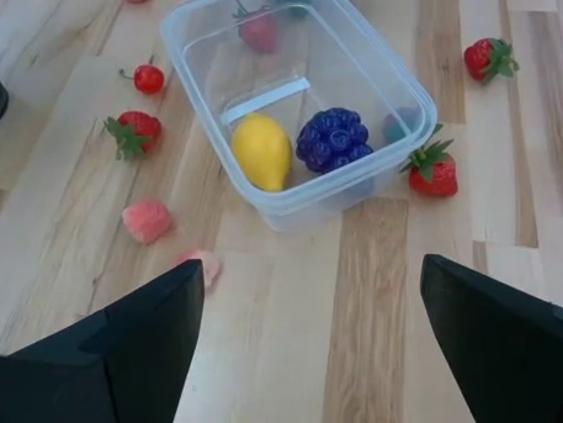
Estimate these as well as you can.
Q1. Give the coordinates of the tupperware relative to where the fingertips meet when the gripper is closed, in m, camera axes x right, y down, z forward.
A1. (0.037, -0.125, 0.195)

Q2. Describe the lemon's position with the gripper's fingertips as the reference point: three values x, y, z in m, camera axes x right, y down, z forward.
A2. (-0.019, -0.064, 0.167)

